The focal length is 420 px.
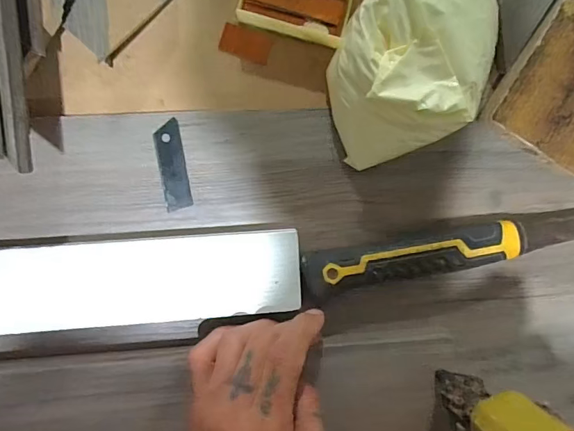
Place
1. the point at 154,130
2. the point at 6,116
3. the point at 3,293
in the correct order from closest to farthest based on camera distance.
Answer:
the point at 6,116 < the point at 154,130 < the point at 3,293

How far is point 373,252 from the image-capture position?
0.271 metres

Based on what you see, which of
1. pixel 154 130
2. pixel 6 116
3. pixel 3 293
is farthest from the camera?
pixel 3 293

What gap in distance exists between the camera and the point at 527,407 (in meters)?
0.212

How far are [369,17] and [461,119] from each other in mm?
80

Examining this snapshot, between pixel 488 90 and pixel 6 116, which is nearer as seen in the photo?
pixel 6 116

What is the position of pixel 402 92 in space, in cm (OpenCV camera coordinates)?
(6.5, -7.0, 23.7)

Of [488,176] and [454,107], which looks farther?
[488,176]

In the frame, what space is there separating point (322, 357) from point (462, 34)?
22.0 cm

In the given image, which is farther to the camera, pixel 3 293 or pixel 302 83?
pixel 3 293

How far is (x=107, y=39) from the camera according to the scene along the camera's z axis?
0.246 metres

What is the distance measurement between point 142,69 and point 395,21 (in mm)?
163

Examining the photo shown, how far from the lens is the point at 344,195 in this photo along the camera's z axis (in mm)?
289

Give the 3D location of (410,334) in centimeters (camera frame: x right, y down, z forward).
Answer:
(8.6, 8.4, 29.2)

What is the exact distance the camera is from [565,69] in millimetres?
275

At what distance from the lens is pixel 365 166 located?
28.1 centimetres

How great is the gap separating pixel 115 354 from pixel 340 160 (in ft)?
0.662

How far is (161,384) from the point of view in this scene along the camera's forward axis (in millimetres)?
273

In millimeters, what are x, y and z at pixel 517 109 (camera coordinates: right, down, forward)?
(152, -70, 276)

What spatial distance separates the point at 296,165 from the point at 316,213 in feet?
0.118

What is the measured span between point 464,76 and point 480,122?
0.184ft

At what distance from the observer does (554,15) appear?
269mm

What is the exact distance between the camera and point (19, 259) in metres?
0.330
